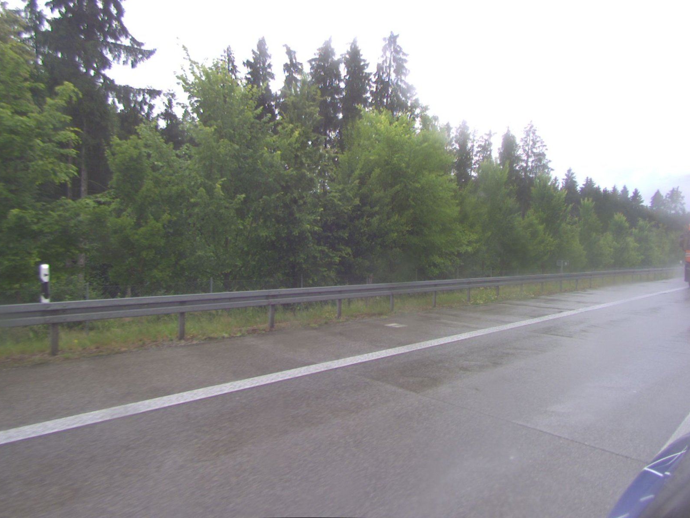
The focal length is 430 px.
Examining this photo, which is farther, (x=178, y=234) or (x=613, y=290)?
(x=613, y=290)

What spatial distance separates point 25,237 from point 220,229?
4235mm

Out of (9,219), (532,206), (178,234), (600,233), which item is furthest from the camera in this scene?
(600,233)

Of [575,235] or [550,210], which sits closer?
[550,210]

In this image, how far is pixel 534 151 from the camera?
71514mm

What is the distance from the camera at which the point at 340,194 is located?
13511 millimetres

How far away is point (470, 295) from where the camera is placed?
47.8ft

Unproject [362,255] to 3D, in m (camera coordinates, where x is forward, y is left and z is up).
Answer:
(15.45, -0.59, 0.12)

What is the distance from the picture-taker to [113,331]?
7728 millimetres

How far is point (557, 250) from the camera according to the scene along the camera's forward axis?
27.2 meters

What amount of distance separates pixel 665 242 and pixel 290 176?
173 feet

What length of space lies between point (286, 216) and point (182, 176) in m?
3.13

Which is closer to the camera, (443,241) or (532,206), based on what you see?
(443,241)

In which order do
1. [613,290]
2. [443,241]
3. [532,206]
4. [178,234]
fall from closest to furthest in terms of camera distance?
[178,234], [443,241], [613,290], [532,206]

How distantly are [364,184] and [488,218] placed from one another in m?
10.1

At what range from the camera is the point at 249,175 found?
12.0 metres

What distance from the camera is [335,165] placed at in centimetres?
1374

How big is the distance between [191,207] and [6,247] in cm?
387

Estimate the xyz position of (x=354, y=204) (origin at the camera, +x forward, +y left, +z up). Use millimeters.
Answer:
(14759, -301, 1799)

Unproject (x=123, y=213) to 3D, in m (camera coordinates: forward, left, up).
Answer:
(9.18, 4.95, 0.98)

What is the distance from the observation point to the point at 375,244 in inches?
589

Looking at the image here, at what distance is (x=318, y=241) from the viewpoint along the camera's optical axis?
46.6ft

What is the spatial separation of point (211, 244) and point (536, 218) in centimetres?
2035
